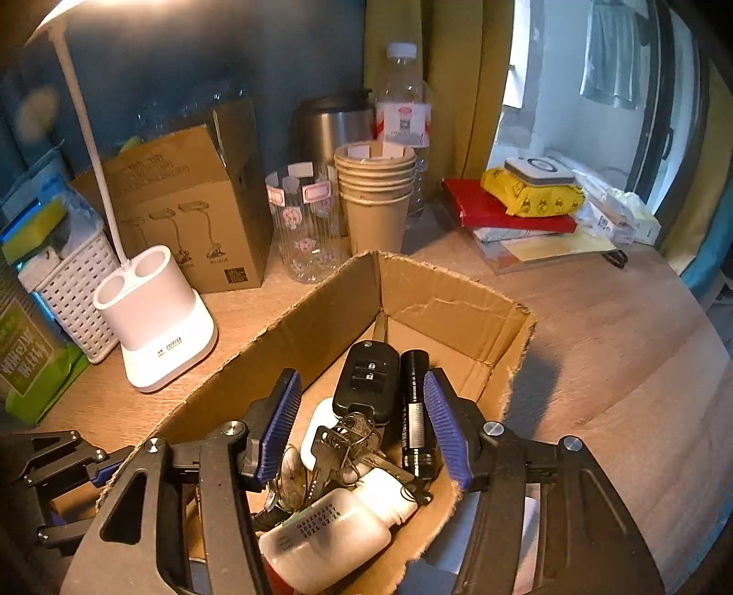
### hey which is further back, the car key or the white bottle
The car key

### Compute the depth of the black torch in camera coordinates. No need to be exact.
6in

### how wide is the car key, more than 3in? Return a boolean.
False

### How far is the black torch at (415, 412) away from the white bottle at (330, 540)? No need to be exact.
4in

